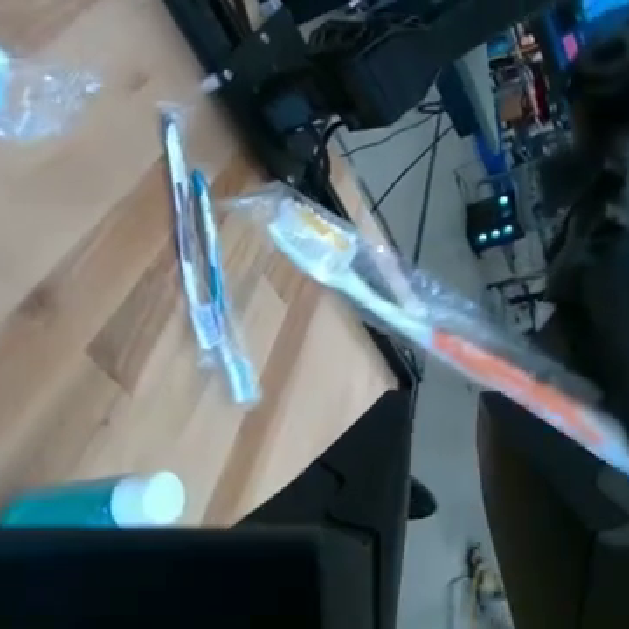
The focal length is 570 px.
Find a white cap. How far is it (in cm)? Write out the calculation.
Pixel: (151, 497)
Opposite edges: (110, 502), (183, 497)
Size in pixels = √((183 - 110)² + (502 - 497)²) = 73 px
Physical size ≈ 2.9 cm
Distance from the camera = focal length × physical size / size in pixels = 570 × 2.9 / 73 = 22.6 cm
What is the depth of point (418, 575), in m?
2.676
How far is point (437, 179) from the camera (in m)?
4.738
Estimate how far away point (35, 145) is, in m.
0.323
